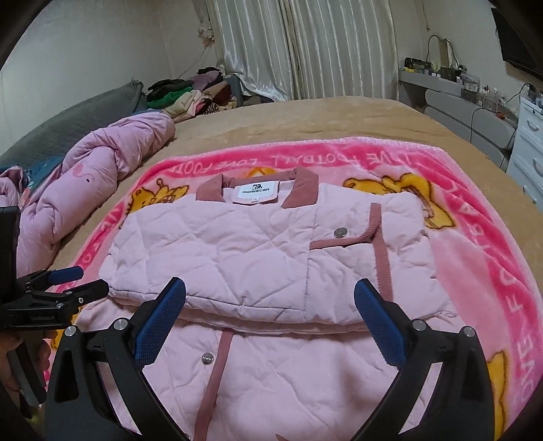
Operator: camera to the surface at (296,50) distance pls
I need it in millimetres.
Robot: 1733 mm
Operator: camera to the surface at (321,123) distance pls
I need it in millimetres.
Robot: 752 mm
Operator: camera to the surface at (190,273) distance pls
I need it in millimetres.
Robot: 201 mm
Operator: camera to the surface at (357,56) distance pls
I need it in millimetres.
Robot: 1686 mm
